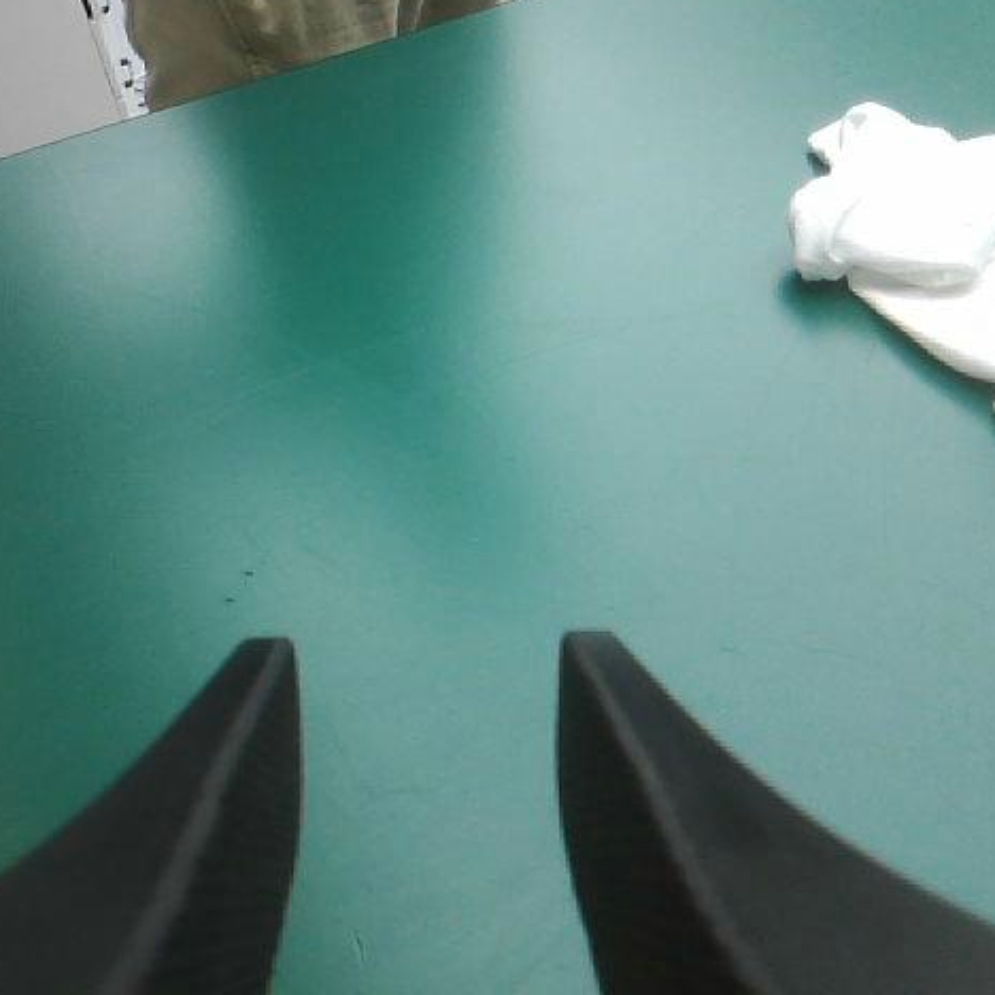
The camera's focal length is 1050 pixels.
claw tip to the T-shirt at (968, 239) distance: 43 centimetres
